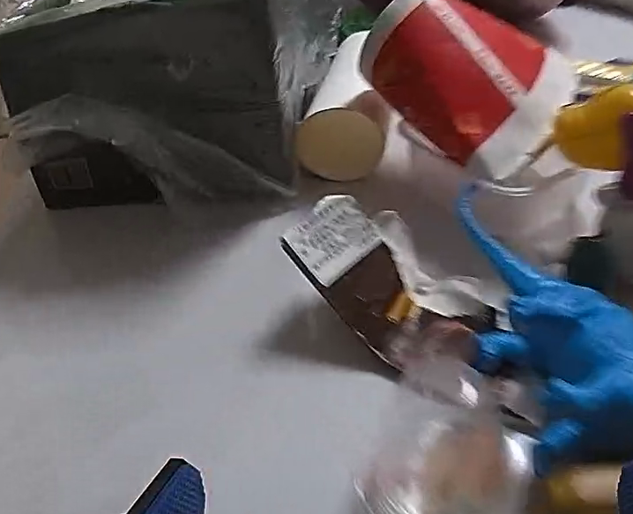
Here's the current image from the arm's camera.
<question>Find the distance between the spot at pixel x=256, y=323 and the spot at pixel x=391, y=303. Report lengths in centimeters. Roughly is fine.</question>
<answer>5</answer>
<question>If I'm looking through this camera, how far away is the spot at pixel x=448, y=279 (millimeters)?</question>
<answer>195</answer>
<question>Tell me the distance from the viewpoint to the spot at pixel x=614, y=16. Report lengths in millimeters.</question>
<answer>462</answer>
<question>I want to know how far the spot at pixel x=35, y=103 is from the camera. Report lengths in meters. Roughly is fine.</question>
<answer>0.21</answer>
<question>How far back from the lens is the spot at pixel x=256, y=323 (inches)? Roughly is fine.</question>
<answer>7</answer>
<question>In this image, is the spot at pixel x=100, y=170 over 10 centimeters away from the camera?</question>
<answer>yes</answer>
